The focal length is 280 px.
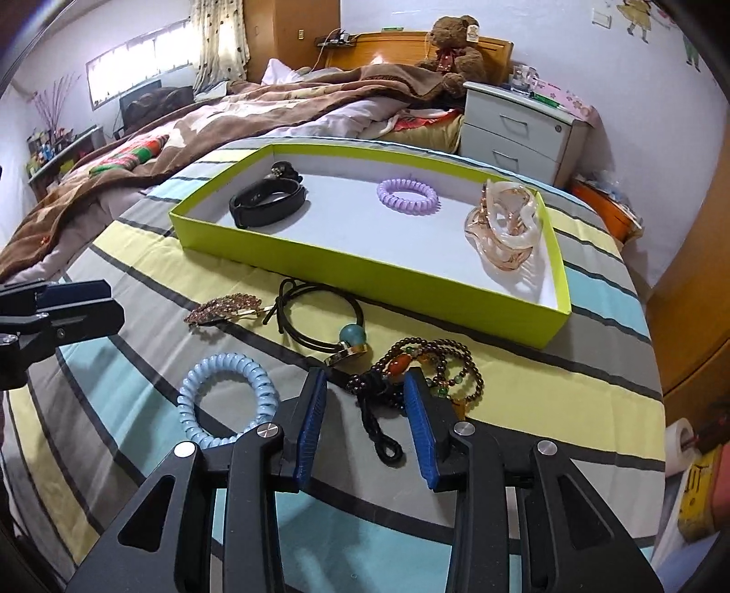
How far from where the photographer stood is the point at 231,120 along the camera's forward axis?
2.034ft

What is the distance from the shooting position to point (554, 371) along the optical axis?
0.13m

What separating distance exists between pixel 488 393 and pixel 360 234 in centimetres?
13.6

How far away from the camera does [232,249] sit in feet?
0.56

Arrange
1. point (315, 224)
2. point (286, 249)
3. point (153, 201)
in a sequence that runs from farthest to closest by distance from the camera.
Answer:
point (153, 201)
point (315, 224)
point (286, 249)

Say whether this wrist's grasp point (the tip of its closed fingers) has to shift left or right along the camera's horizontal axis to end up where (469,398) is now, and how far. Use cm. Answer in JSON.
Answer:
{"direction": "right", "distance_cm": 5.0}

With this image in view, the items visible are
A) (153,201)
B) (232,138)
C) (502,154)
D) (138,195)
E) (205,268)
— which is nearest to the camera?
(205,268)

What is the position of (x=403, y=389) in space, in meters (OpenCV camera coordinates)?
(0.018, 0.037, 0.120)

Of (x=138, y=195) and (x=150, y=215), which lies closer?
(x=150, y=215)

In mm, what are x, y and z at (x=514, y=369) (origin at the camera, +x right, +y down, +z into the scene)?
(81, 33, 132)

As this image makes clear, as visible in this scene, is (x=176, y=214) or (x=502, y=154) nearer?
(x=176, y=214)

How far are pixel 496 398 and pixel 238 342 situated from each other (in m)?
0.14

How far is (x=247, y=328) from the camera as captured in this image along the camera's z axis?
15.0cm

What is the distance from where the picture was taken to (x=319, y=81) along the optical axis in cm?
103.3

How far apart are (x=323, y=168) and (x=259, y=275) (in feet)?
0.50

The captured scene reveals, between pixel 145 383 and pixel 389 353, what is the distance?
0.461 feet

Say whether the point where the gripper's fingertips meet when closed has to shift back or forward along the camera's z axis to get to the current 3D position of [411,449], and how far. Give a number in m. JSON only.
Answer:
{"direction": "back", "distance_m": 0.020}

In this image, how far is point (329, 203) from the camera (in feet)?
0.74

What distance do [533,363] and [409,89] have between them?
1.08 metres

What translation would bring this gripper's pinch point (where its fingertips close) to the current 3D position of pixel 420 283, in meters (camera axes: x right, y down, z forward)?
(0.027, -0.048, 0.005)

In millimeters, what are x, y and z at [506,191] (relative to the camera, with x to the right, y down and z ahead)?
(112, -90, 186)

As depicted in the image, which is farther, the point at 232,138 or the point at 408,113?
the point at 408,113

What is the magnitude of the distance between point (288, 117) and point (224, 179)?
67.9 centimetres

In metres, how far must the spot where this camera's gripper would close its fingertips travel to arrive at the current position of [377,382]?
0.01

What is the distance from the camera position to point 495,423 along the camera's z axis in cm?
11.4

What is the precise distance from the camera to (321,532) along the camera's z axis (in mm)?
86

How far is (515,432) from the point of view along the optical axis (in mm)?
111
